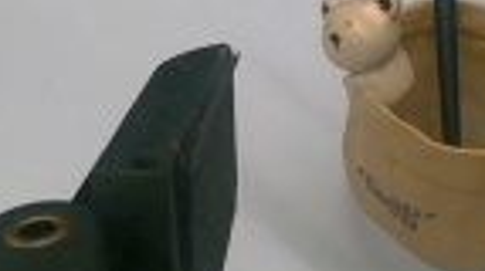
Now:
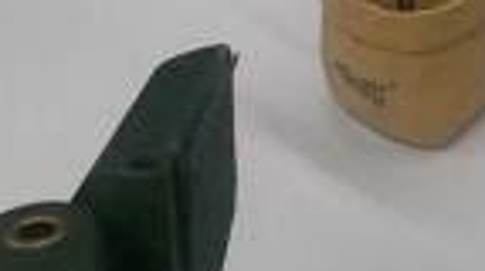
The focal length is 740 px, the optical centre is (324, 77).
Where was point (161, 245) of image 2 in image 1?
on the gripper
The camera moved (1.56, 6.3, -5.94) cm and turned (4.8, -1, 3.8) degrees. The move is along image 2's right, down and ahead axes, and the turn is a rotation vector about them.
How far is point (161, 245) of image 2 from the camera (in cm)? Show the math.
In image 1: it moves with the camera, so can't triangulate
Estimated depth ≈ 7.4 cm
